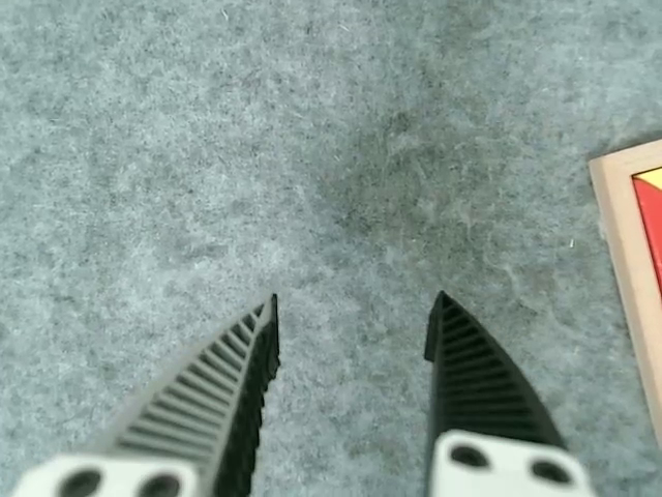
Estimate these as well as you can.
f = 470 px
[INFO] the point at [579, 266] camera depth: 17.5 cm
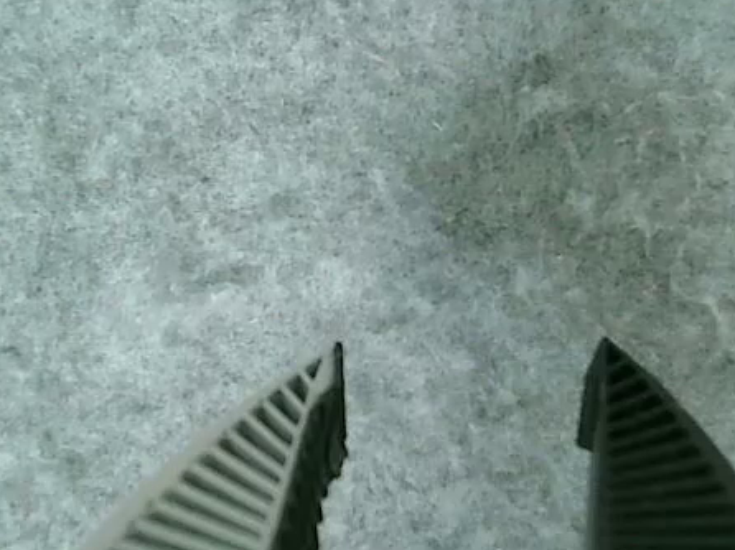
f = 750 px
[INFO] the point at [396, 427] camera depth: 17.7 cm
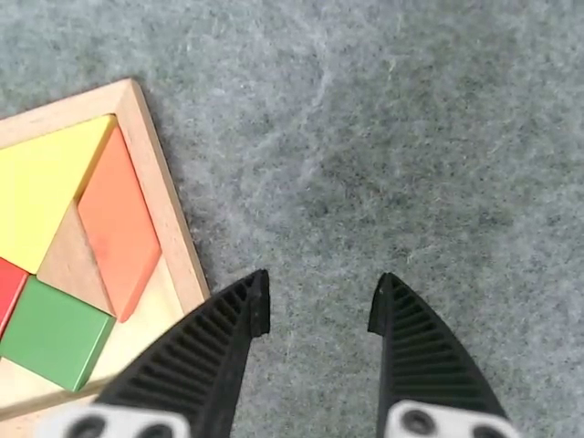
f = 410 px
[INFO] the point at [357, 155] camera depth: 16.7 cm
